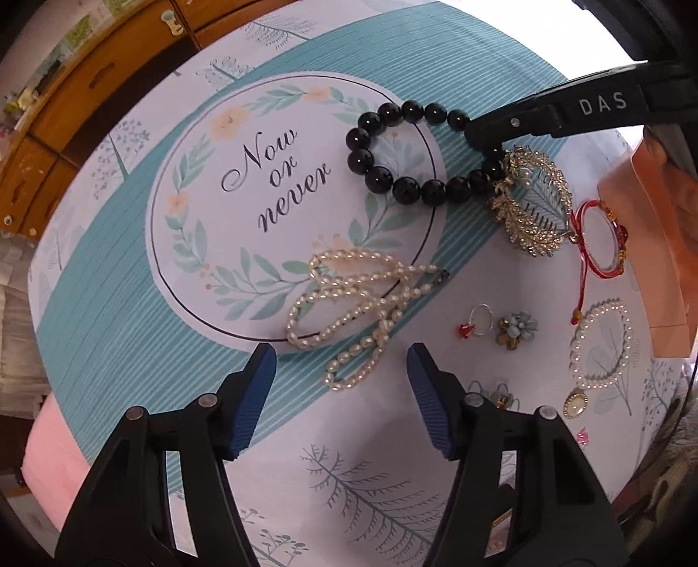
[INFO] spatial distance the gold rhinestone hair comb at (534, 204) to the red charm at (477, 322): 9 centimetres
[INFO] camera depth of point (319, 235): 15 centimetres
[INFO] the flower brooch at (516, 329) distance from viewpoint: 13 centimetres
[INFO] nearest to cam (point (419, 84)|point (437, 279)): point (437, 279)
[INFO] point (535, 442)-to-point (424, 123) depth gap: 12 centimetres
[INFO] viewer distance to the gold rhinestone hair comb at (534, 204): 15 centimetres
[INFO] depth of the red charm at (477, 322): 14 centimetres
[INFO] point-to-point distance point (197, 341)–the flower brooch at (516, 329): 19 centimetres
